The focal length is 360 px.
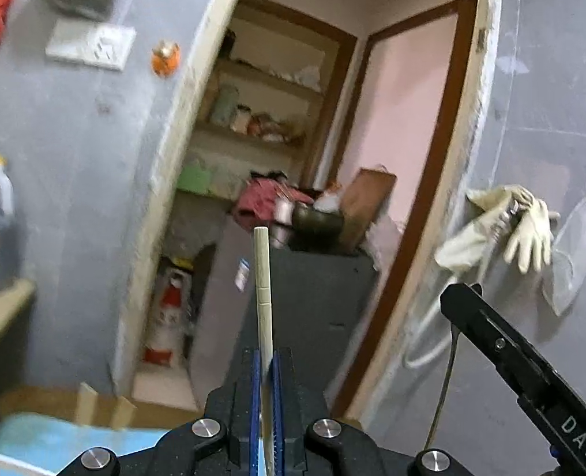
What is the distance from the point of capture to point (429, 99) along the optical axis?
130.5 centimetres

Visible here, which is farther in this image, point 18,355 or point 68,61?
point 18,355

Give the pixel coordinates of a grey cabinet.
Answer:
(305, 294)

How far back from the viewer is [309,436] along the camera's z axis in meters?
0.075

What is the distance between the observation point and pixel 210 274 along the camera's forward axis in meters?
1.670

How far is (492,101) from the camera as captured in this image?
34.52 inches

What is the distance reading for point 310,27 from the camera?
1858mm

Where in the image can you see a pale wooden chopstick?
(265, 294)

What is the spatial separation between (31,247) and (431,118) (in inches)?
54.29

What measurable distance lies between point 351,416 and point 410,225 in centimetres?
63.3

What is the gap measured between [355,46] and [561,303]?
6.237 ft

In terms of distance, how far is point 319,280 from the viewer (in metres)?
1.267

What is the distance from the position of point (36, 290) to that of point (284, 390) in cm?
74.8

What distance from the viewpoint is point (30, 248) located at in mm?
584

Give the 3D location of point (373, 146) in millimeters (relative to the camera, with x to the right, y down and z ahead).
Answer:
(393, -445, 1652)

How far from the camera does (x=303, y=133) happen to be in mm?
2118

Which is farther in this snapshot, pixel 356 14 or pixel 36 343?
pixel 356 14

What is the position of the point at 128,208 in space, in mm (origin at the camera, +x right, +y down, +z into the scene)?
(-326, -63, 651)

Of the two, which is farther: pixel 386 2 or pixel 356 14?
pixel 356 14
